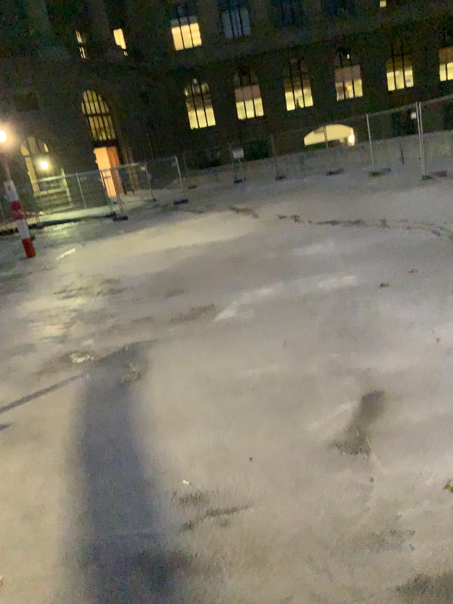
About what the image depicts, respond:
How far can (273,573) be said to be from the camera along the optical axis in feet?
6.90

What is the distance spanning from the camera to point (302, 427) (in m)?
3.05

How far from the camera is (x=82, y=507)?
268cm

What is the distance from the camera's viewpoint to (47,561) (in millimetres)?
2373

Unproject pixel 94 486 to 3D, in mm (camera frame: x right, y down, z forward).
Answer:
(-738, 1074, 2832)

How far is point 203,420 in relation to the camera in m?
3.32

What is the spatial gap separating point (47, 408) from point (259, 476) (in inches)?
77.7

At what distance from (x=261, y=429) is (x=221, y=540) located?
0.88 meters

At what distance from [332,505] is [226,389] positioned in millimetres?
1453

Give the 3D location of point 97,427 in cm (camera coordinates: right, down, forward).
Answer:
(-88, 90, 345)

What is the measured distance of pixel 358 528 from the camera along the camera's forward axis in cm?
222

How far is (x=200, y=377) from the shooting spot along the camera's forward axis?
13.0 feet

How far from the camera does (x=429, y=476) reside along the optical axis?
95.2 inches

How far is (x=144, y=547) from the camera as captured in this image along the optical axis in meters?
2.35

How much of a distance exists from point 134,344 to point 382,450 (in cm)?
290

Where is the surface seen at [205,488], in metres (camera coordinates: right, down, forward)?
(-0.11, 1.02, 2.65)
